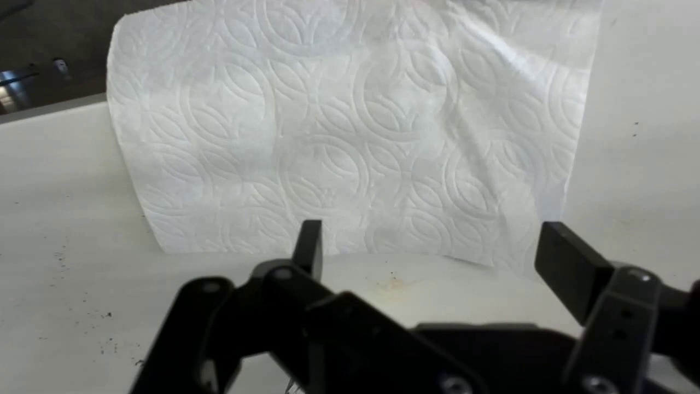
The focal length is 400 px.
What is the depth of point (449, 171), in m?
0.250
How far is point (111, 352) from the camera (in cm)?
38.4
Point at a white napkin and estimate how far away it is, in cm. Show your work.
Position in the image: (373, 115)
Edge pixels: (116, 134), (577, 134)
Size in the image = 577 - 116 = 461 px
Actual size ≈ 28.2 cm
Distance = focal length × actual size / size in the image = 400 × 28.2 / 461 = 24.5 cm
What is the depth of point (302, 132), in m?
0.247
